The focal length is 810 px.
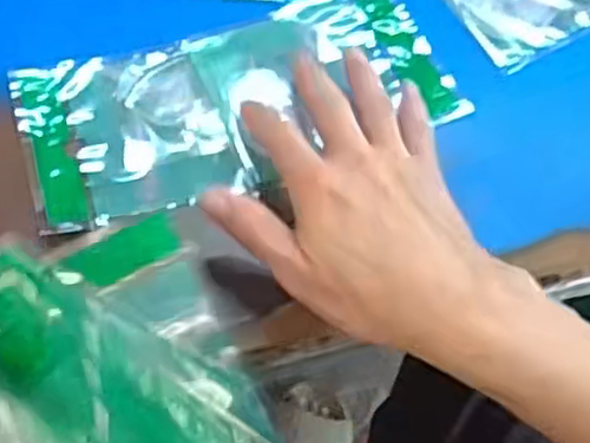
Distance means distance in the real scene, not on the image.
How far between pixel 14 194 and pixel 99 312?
0.10m

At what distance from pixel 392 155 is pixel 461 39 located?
0.426 ft

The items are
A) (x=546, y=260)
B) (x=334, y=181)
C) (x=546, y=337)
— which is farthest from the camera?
(x=546, y=260)

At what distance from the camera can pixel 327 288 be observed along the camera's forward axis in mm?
371

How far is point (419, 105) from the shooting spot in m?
0.45

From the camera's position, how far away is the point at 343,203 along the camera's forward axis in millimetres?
377

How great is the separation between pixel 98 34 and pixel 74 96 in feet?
0.15

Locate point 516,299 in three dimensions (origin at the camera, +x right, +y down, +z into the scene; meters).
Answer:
(0.093, 0.033, 0.347)

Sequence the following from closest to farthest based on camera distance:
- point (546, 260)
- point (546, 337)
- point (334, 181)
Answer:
point (546, 337), point (334, 181), point (546, 260)

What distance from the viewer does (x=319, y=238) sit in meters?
0.38

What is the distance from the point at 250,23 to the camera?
0.49m

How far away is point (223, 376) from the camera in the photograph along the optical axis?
0.38 meters

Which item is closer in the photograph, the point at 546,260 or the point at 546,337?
the point at 546,337

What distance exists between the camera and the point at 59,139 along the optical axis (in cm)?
44.5

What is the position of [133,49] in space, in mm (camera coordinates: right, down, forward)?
(-95, -101, 474)

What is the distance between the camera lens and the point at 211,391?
0.37 m

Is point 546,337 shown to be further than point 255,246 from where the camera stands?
No

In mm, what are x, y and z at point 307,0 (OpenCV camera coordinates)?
(7, -136, 501)

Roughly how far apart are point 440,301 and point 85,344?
0.16 meters

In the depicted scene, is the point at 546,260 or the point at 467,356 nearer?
the point at 467,356

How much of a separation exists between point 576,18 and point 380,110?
0.548 ft

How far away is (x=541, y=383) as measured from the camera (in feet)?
1.11

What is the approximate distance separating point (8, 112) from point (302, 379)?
2.445ft
